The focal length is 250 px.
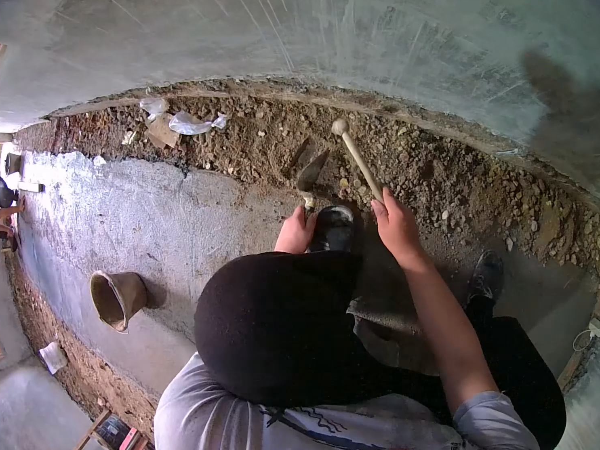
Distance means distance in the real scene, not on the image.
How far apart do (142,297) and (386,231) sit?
0.91 m

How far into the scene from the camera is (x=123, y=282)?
704 millimetres

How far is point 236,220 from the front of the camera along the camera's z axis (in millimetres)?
738

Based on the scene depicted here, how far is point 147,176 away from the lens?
79.1 cm

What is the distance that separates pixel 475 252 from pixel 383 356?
419 millimetres

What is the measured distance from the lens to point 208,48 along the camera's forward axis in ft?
1.20

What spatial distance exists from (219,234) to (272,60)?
53.0 cm

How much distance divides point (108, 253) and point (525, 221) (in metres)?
1.65

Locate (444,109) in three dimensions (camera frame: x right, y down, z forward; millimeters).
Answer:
(322, -260, 446)

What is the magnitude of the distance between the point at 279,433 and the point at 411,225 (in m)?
0.42

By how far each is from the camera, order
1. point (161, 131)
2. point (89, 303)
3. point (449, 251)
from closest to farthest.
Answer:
1. point (449, 251)
2. point (161, 131)
3. point (89, 303)

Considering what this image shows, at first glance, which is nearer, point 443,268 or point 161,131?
point 443,268

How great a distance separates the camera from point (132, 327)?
89.1cm

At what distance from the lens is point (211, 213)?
75.1 centimetres

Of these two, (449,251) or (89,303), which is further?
(89,303)

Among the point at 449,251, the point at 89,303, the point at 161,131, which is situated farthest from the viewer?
the point at 89,303

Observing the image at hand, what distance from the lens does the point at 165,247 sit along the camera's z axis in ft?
2.64

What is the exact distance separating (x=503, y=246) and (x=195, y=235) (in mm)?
1018

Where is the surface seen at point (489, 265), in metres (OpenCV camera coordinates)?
(0.590, 0.124, 0.605)

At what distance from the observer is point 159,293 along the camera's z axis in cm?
83.8

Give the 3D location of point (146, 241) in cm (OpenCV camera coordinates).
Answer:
(-58.3, 6.1, 81.9)

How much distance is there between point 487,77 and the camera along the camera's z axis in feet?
0.84

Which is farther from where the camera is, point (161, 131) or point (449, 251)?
point (161, 131)
